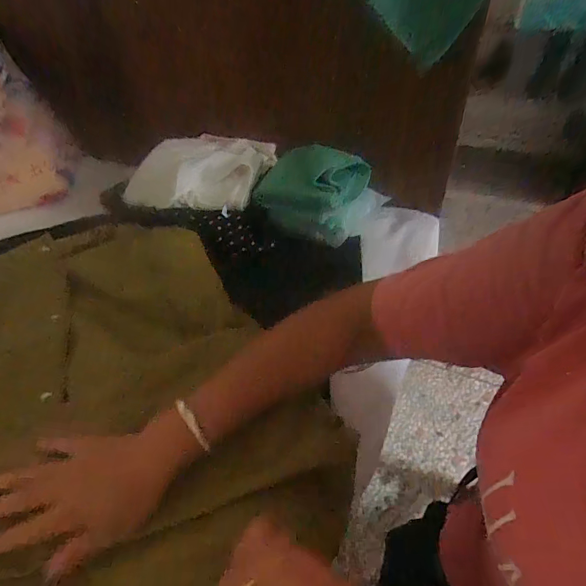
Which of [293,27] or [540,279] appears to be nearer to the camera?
[540,279]

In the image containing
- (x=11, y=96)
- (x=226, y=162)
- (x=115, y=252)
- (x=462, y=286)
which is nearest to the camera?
(x=462, y=286)

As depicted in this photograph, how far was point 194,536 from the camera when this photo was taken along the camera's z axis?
0.320 metres

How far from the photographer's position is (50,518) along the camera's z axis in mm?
318

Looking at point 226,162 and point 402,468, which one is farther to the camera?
point 402,468

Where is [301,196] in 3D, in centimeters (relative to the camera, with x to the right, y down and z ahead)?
(1.3, -14.5, 57.7)

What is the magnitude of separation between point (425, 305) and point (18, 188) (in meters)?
0.826

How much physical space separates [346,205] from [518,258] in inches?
13.47

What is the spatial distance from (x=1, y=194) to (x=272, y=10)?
2.251 feet

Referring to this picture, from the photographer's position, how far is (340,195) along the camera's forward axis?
0.563 m

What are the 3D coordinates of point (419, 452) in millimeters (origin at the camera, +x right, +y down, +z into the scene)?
(307, 386, 925)

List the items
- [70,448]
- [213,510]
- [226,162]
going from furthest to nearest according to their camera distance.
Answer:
[226,162]
[70,448]
[213,510]

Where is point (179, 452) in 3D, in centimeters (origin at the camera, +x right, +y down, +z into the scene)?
(-10.5, 14.6, 35.0)

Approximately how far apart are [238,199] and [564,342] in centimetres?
50.8

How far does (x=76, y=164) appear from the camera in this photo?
36.87 inches

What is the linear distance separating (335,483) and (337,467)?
1.3cm

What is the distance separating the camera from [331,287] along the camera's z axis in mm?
641

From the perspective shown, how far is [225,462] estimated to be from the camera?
0.347 m

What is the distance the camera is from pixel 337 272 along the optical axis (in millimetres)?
632

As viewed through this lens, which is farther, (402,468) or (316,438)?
(402,468)

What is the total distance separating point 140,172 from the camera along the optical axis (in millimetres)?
678

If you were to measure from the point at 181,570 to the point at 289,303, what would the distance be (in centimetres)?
40.7

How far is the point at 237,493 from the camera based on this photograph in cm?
33.4
